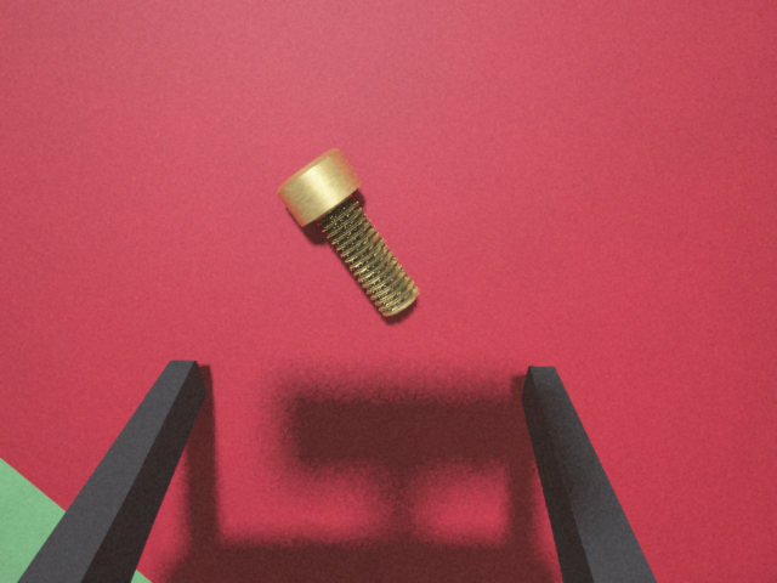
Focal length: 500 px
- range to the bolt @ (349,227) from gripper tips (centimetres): 4.0
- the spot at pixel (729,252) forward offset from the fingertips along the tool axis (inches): 1.3
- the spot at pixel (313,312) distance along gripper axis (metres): 0.015
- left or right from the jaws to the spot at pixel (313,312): left
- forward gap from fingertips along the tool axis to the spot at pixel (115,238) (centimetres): 1.8
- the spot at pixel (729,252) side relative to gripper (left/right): right
